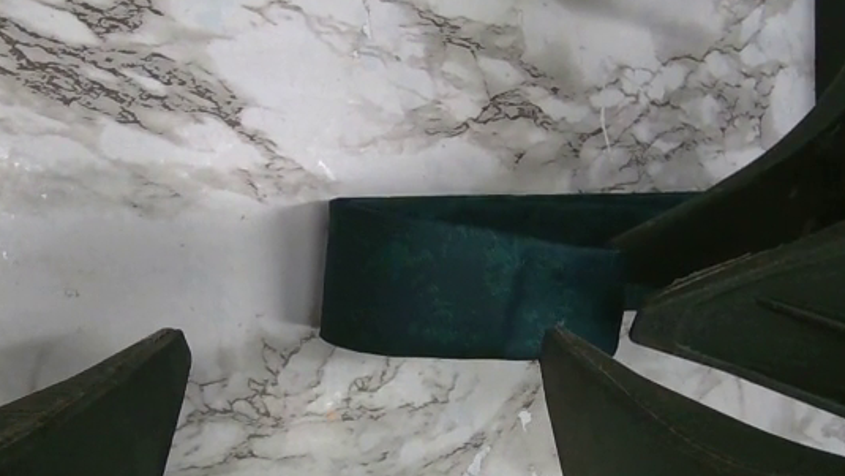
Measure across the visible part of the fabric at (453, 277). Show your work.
Physical span ≈ 9.9 cm
Opposite edges: (323, 279), (625, 275)
Span in pixels = √((625 − 323)² + (279 − 275)²) = 302 px
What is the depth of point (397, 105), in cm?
22.3
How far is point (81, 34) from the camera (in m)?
0.167
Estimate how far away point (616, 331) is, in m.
0.207
